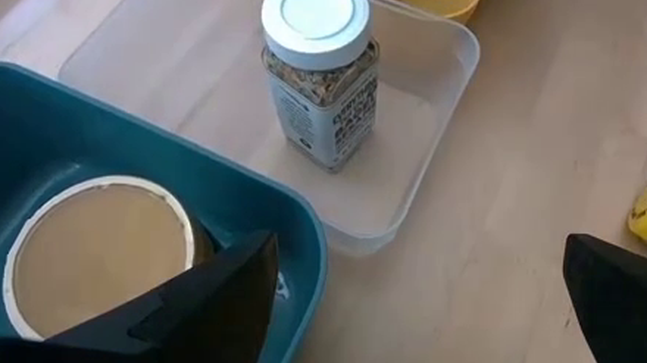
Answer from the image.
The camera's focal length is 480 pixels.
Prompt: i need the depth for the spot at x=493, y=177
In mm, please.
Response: 281 mm, roughly.

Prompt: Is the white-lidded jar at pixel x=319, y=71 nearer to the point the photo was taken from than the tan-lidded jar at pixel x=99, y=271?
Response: Nope.

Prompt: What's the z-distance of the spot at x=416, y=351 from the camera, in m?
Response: 0.247 m from the camera.

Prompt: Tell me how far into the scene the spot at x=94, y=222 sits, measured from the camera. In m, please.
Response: Approximately 0.167 m.

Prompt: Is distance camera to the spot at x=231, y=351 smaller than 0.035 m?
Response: Nope.

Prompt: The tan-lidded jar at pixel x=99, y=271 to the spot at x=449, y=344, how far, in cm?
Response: Around 17.3 cm.

